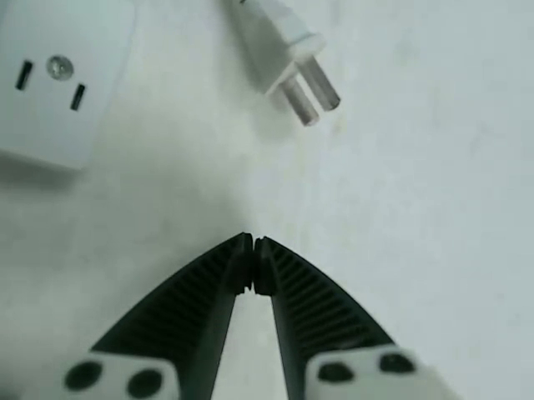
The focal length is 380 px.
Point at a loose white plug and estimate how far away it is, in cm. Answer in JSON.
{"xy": [288, 42], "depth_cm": 10.5}
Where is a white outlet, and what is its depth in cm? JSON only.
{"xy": [58, 75], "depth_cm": 9.4}
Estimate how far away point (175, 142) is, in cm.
12.4
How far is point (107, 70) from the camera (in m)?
0.10
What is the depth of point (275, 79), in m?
0.11
